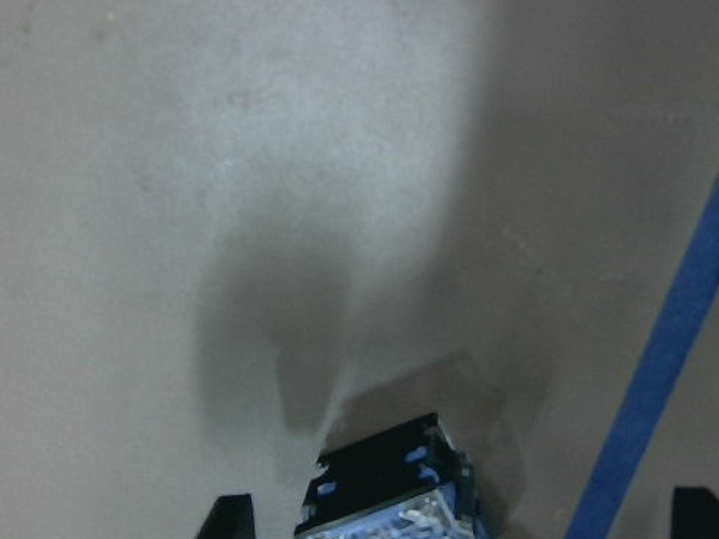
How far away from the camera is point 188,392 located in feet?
0.53

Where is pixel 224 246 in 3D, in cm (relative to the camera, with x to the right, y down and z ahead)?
(-2.9, -0.5, 14.9)

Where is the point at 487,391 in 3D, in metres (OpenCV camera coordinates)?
(0.029, 0.028, 0.155)

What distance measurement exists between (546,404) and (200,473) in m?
0.09

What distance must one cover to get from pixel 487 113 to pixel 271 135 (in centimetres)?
4.4

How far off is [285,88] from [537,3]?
5.1cm

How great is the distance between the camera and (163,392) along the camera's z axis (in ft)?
0.54

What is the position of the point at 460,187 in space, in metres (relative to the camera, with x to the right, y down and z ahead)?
(0.021, -0.017, 0.139)

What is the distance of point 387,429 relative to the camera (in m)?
0.16

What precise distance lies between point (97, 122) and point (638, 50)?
0.11 metres

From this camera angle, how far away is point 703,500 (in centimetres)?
13.2

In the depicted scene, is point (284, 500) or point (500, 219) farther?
point (284, 500)

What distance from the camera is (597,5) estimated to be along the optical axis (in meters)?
0.12

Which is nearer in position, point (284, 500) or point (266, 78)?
point (266, 78)

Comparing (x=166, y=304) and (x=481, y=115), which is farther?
(x=166, y=304)

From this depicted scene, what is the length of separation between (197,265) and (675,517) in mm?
114

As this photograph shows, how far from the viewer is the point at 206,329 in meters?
0.16

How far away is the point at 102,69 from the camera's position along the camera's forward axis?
138 mm

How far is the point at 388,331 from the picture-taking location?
0.499ft

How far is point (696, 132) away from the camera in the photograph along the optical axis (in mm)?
131

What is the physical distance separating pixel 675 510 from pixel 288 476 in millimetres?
88
